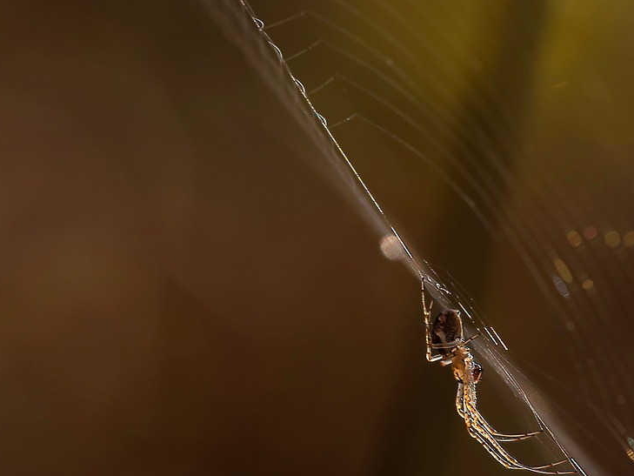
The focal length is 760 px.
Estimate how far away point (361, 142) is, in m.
0.074
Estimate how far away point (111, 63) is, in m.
0.078
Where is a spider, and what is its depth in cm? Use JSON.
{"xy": [468, 379], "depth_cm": 5.9}
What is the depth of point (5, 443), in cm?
7.8
